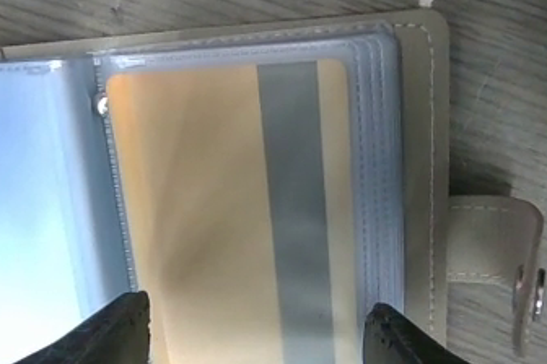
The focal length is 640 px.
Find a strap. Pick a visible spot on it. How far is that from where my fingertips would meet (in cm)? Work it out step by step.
Where the fingertips would meet: pixel (252, 317), depth ~ 14.9 cm
Strap: pixel (495, 231), depth ~ 14.5 cm
Forward = object depth - fingertip depth = 14.5 - 14.9 = -0.4 cm
Right of the fingertips ~ 5.6 cm
Down from the fingertips ~ -2.0 cm
Distance = sqrt(forward**2 + right**2 + down**2) = sqrt((-0.4)**2 + 5.6**2 + (-2.0)**2) = 6.0 cm
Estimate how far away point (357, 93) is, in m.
0.134
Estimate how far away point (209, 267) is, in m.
0.152
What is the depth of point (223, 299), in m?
0.154
